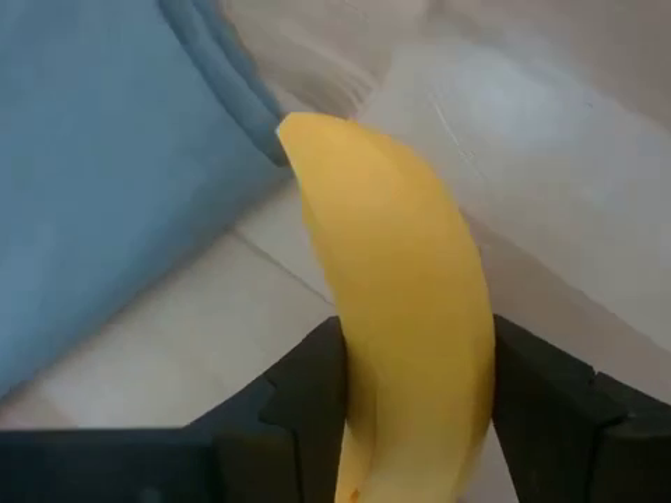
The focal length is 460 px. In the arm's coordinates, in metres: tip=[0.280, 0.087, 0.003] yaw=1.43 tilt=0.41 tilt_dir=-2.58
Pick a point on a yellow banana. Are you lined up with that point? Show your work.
Yellow banana: at (403, 348)
Going straight down, the gripper lands at: (414, 331)
Gap right in the image ~ 0.002 m
Gap up in the image ~ 0.003 m
Image right, in the arm's axes = (cos(yaw), sin(yaw)) = (cos(1.43), sin(1.43)) = (0.140, 0.990)
Image up, in the arm's axes = (-sin(yaw), cos(yaw)) = (-0.990, 0.140)
Move = gap right * image right + gap up * image up = 0.002 * (0.140, 0.990) + 0.003 * (-0.990, 0.140) = (-0.003, 0.002) m
Target = tip + move = (0.280, 0.087) + (-0.003, 0.002) = (0.277, 0.089) m
Length of the move = sqrt((-0.003)**2 + 0.002**2) = 0.004 m
Lined up (within 0.02 m)? 0.004 < 0.02, so yes
